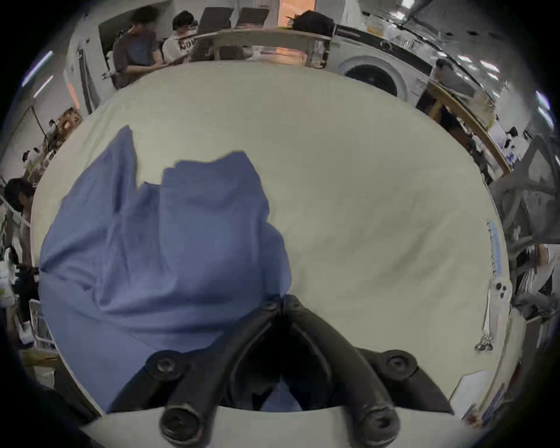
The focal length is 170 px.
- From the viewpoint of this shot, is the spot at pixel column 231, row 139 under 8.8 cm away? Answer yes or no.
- No.
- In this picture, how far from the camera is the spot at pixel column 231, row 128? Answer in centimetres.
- 21.4 cm.
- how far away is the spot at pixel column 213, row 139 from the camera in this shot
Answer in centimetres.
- 20.1 cm.
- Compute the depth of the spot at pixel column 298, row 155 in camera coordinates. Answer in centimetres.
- 19.5 cm.
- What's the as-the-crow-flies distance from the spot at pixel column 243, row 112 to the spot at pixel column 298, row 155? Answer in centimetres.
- 14.4 cm.
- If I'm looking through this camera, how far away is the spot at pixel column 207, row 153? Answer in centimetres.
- 18.7 cm.
